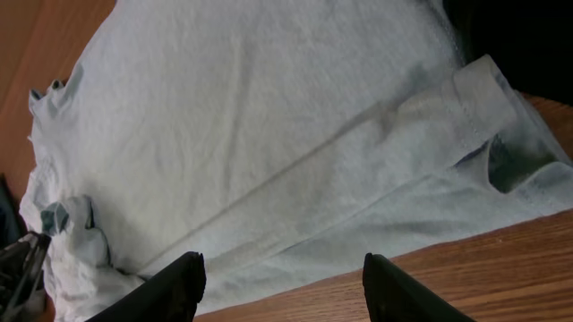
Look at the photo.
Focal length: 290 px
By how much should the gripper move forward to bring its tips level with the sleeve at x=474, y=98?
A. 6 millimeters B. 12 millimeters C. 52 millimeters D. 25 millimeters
C
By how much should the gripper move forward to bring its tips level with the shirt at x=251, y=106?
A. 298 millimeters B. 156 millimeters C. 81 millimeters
B
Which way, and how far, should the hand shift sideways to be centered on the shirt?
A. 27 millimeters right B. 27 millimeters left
B
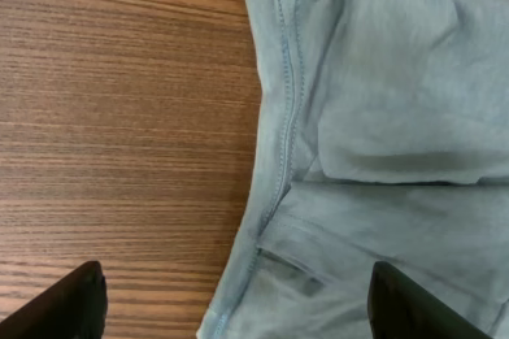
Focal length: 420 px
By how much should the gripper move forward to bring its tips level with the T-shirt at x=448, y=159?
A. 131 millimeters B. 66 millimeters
A
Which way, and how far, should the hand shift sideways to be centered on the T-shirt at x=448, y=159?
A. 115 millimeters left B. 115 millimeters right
B
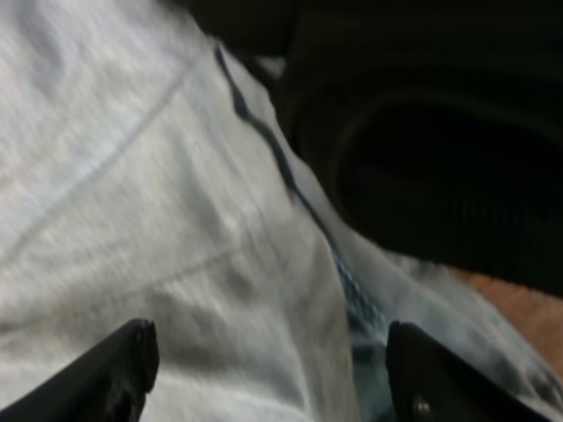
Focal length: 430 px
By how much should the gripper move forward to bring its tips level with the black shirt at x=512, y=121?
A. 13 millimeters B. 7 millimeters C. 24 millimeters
C
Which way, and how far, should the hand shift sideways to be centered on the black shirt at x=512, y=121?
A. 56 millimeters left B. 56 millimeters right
B
